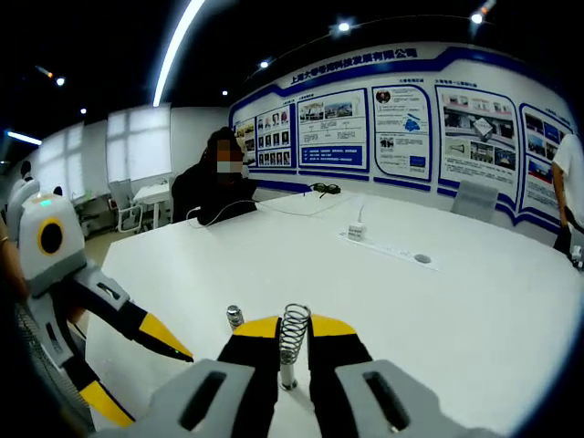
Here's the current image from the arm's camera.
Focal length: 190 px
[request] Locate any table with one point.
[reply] 301,255
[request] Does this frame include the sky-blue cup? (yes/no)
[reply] No.
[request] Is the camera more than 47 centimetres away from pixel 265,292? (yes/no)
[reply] No.
